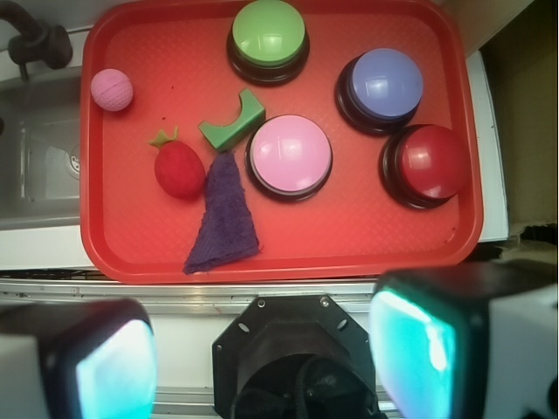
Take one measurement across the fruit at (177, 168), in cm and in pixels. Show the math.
Actual size ≈ 6.7 cm
Edge pixels: (155, 139), (197, 196)
Size in pixels = √((197 − 155)² + (196 − 139)²) = 71 px
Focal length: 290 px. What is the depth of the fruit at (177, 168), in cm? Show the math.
Distance = focal length × actual size ÷ size in pixels = 290 × 6.7 ÷ 71 = 27.4 cm
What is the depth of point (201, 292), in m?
0.286
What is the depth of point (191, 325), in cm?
28.5
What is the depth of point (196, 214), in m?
0.294
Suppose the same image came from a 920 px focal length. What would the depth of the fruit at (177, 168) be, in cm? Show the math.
Distance = focal length × actual size ÷ size in pixels = 920 × 6.7 ÷ 71 = 86.8 cm
